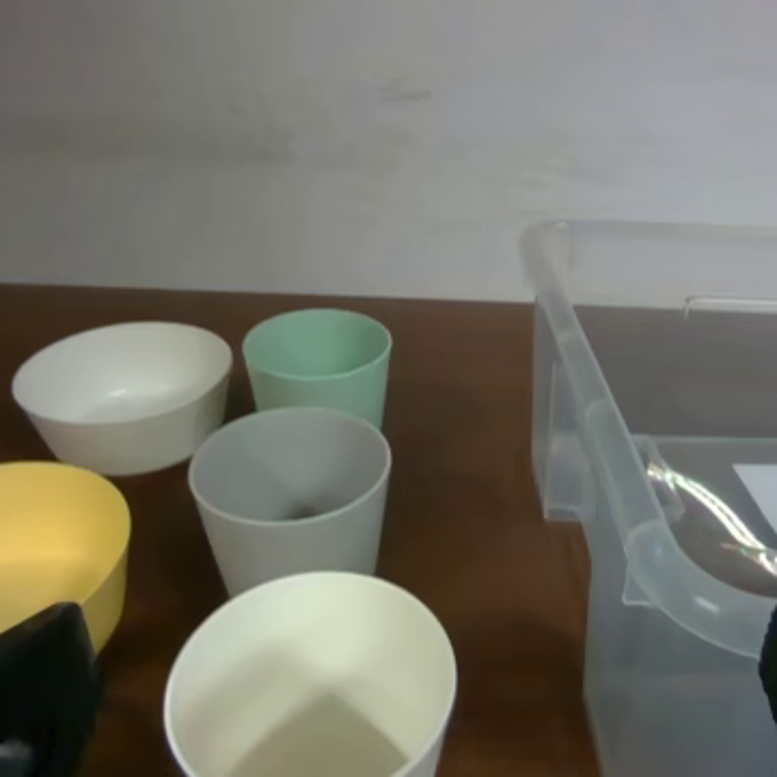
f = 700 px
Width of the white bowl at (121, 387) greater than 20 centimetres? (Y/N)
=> N.
